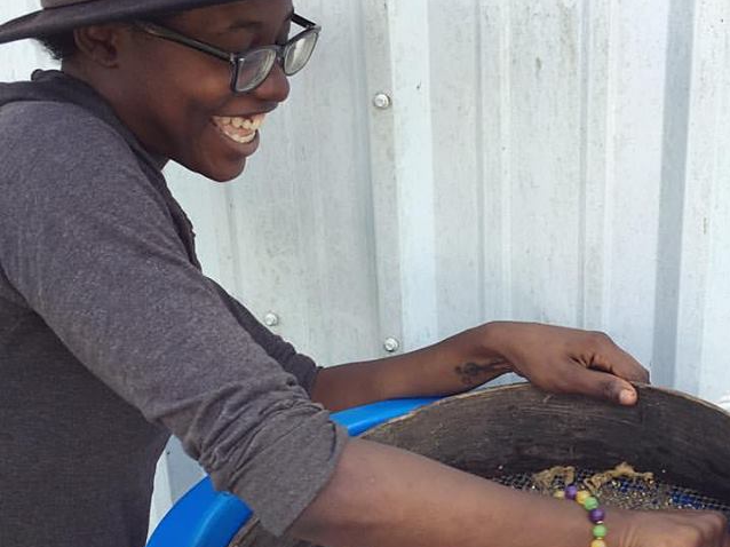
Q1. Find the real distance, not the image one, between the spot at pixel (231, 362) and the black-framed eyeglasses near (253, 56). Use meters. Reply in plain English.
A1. I get 0.27 m.

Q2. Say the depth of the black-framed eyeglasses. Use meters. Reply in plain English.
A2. Somewhere near 1.21 m.

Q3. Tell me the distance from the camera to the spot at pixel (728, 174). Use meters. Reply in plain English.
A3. 1.51 m, roughly.

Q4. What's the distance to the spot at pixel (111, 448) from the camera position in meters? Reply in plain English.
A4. The camera is 1.29 m from the spot at pixel (111, 448).

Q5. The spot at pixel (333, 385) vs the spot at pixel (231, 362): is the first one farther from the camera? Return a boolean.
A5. true

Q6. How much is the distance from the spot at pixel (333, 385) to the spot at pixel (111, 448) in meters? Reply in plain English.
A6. approx 0.26 m

